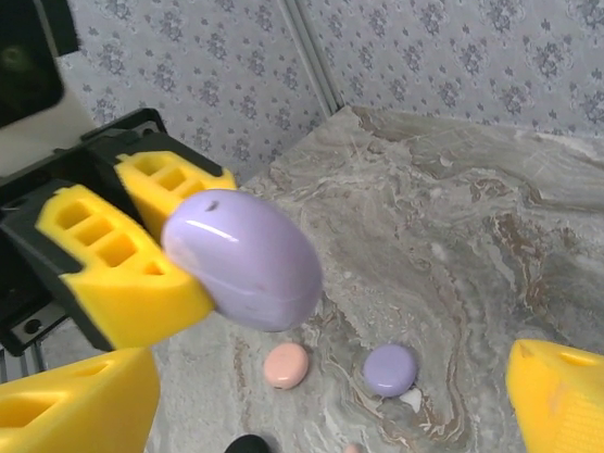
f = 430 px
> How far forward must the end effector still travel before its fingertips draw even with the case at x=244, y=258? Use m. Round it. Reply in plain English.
Looking down the gripper's axis, the fingertips are behind the case at x=244, y=258 by 0.02 m.
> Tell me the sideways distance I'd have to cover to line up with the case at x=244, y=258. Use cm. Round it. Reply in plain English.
In the left-right direction, the case at x=244, y=258 is displaced from the claw by 2 cm left.
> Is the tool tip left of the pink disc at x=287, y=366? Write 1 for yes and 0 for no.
0
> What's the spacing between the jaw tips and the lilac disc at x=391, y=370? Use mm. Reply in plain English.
Straight-line range from the fingertips to the lilac disc at x=391, y=370: 322 mm.
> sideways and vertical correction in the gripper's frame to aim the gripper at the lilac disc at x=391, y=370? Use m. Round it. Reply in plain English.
To line the gripper up with the lilac disc at x=391, y=370 in its own frame, it should move 0.06 m right and 0.23 m down.
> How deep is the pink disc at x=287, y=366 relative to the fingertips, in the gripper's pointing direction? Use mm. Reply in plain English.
Ignoring sideways offset, the pink disc at x=287, y=366 is ahead of the fingertips along the approach axis by 252 mm.
